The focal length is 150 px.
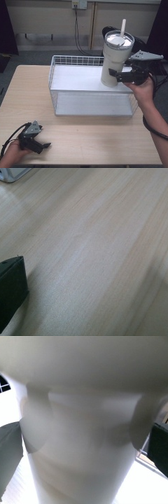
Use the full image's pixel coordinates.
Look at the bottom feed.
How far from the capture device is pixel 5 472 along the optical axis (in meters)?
0.076

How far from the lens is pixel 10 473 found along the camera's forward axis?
0.080 metres

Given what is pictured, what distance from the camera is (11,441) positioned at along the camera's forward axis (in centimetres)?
7.8

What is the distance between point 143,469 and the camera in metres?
0.208

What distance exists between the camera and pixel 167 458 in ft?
0.271

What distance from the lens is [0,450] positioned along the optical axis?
0.229ft

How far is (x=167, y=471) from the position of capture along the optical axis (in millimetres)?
84

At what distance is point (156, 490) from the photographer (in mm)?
189

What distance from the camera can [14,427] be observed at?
8.2 centimetres
